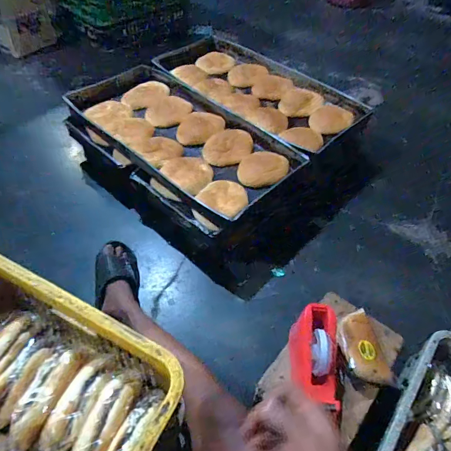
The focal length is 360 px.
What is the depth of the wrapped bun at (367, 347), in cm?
72.2
